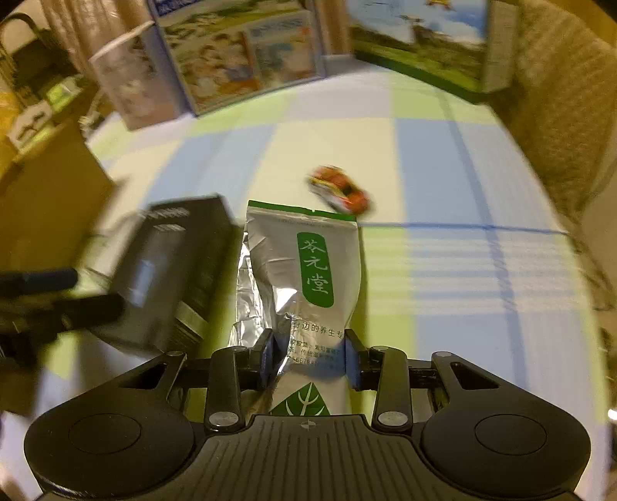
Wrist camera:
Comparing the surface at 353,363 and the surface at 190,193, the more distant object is the surface at 190,193.
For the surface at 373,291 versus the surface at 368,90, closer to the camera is the surface at 373,291.
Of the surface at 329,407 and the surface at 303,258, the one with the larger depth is the surface at 303,258.
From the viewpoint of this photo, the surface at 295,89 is thirty-nine centimetres away.
